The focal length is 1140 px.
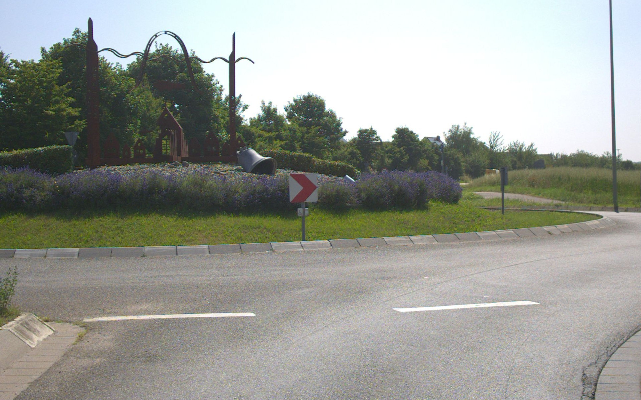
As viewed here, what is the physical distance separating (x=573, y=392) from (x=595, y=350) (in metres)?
1.68

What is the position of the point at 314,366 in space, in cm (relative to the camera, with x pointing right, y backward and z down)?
(-3, -883, 131)

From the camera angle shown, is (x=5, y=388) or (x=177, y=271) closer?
(x=5, y=388)

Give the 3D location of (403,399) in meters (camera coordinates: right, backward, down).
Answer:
(0.56, -7.50, 1.32)

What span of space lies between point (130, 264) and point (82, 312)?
15.6 ft

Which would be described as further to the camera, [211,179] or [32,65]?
[32,65]

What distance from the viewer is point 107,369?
8.53m

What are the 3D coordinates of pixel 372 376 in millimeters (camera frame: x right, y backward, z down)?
(387, -8241, 1295)

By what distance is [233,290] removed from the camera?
1322 centimetres

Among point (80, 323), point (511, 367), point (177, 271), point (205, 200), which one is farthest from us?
point (205, 200)

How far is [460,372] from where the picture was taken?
27.7 feet

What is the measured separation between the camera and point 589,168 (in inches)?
2216

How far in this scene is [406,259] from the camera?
16.5 m

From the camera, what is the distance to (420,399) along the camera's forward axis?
748 cm

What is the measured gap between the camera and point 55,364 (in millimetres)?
8769

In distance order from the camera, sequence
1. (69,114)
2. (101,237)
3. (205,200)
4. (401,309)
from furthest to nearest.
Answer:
(69,114)
(205,200)
(101,237)
(401,309)

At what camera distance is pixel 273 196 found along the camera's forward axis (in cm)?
2267

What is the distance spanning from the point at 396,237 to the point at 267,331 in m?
9.15

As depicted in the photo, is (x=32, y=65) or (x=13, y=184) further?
(x=32, y=65)

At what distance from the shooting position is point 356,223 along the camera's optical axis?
2208 cm

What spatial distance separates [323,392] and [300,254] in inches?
389

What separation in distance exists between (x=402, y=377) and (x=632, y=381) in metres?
1.65

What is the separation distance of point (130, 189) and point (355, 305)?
11095 millimetres
